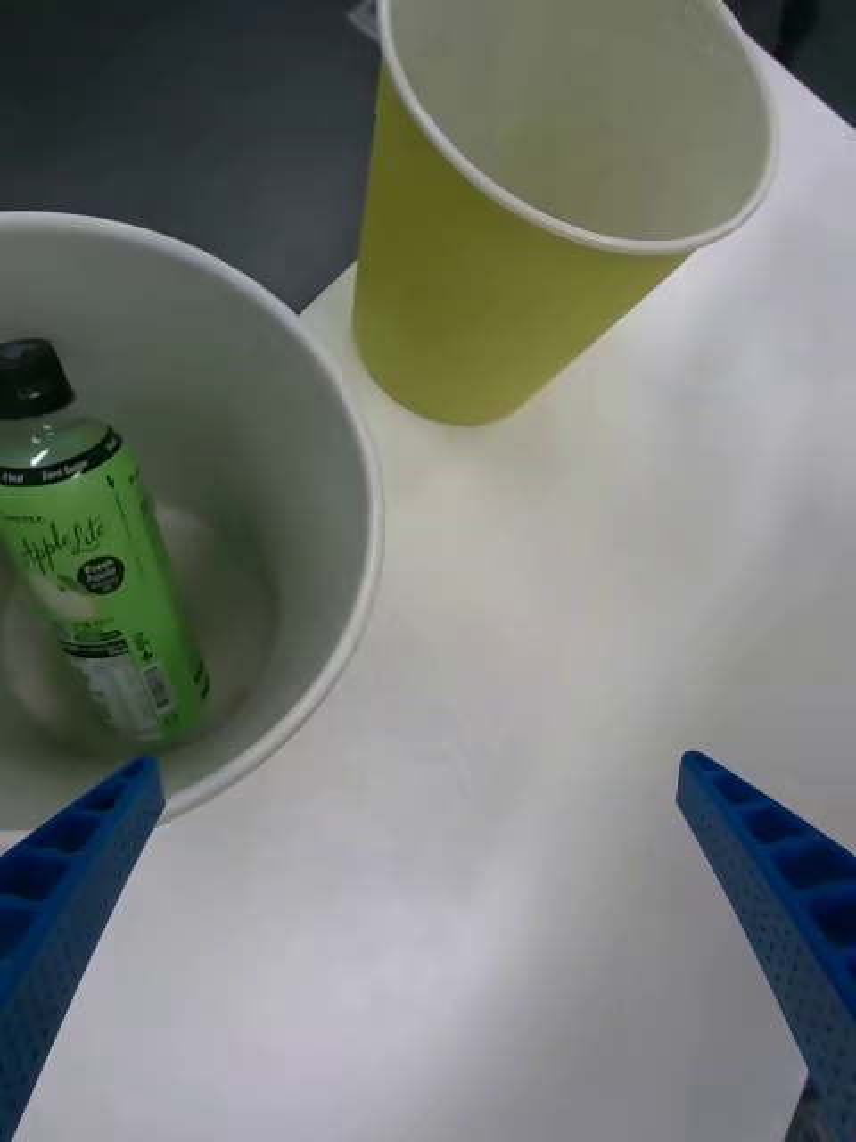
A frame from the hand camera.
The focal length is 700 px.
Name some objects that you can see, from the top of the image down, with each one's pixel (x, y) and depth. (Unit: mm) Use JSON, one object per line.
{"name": "yellow paper cup", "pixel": [539, 168], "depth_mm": 481}
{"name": "white bucket", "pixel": [259, 466], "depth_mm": 356}
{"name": "green bottle", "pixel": [79, 525], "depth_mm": 293}

